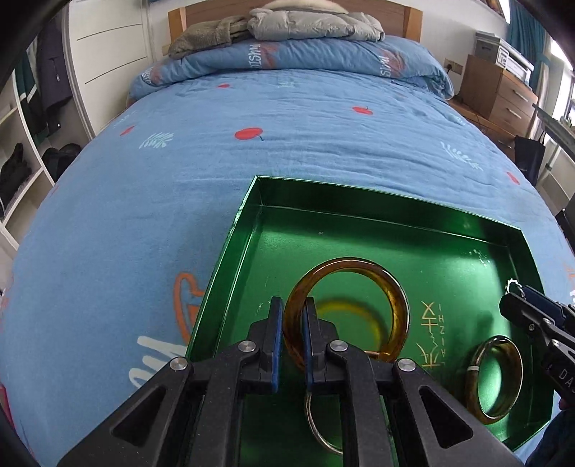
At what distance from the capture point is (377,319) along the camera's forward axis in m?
0.139

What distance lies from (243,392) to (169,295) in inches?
4.61

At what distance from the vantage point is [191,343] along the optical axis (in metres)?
0.098

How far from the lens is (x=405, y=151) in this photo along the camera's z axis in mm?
281

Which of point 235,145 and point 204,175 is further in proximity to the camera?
point 235,145

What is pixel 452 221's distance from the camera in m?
0.171

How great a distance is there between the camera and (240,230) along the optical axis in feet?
0.509

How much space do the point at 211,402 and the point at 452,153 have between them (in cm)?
46.4

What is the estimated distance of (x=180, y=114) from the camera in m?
0.389

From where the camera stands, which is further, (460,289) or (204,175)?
(204,175)

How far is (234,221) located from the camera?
148 mm

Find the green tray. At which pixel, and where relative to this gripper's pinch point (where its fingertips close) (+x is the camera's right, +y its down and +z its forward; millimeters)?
[230,252], offset (-40, -30, 11)

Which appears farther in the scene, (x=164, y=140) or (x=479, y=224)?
(x=164, y=140)

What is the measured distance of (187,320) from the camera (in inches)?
5.41

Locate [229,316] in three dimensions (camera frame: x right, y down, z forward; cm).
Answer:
(-4.3, 4.8, 14.0)

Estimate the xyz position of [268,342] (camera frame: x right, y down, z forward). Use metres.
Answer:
(-0.009, 0.037, 0.079)

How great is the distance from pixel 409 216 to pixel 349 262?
9.6 centimetres

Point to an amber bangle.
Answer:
(395, 305)

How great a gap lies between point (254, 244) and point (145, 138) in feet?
1.206
